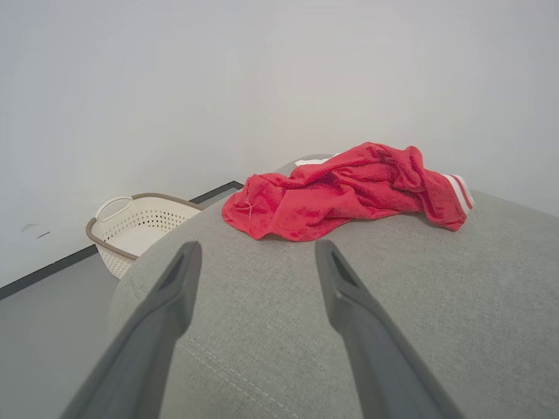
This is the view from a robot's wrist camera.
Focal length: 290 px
| the spot at (69, 73) camera range (m) | 0.615 |
| the spot at (528, 235) camera range (m) | 0.349 |
| the spot at (554, 191) camera range (m) | 0.619 |
